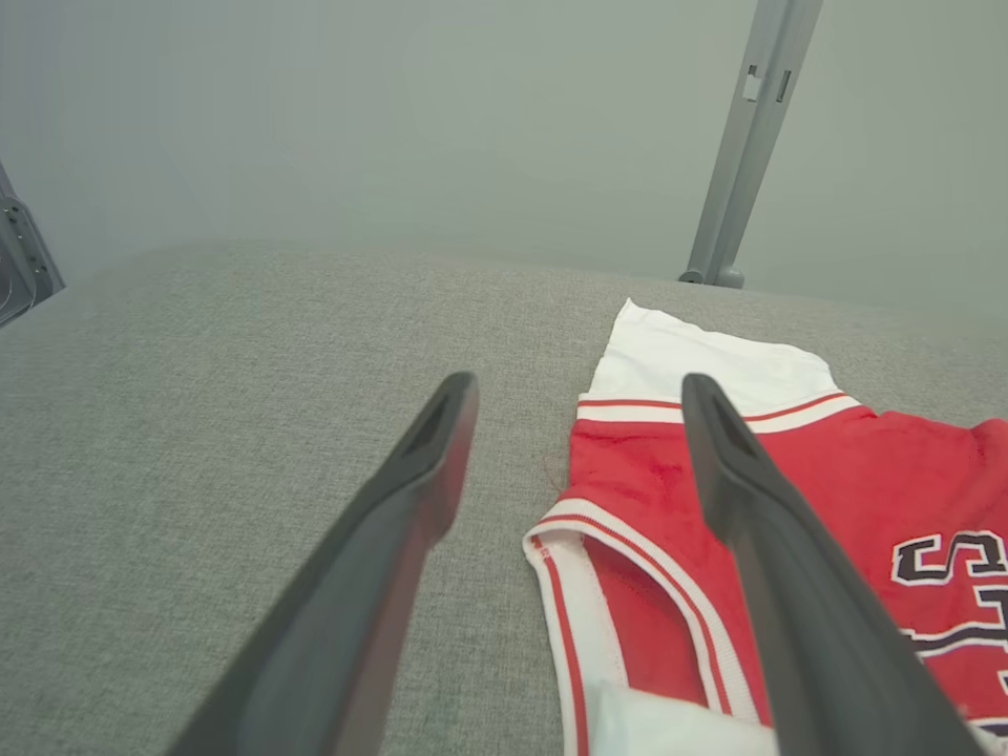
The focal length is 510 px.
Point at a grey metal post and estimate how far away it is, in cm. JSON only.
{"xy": [776, 43], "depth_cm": 57.5}
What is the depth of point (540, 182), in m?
0.664
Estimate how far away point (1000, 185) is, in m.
0.658
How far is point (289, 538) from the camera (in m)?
0.199
